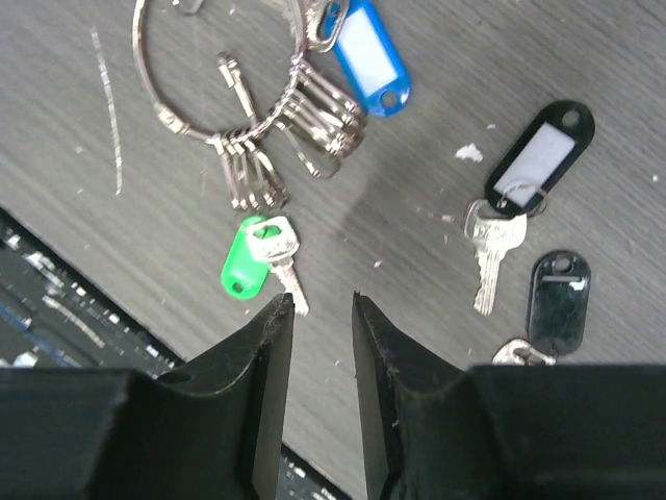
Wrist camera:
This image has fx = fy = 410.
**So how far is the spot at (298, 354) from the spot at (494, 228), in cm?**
11.9 centimetres

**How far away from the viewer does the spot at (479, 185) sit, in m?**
0.169 metres

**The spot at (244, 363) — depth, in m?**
0.084 metres

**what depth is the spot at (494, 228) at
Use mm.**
171 millimetres

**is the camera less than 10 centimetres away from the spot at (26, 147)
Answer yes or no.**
no

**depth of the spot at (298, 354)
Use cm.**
22.1 centimetres

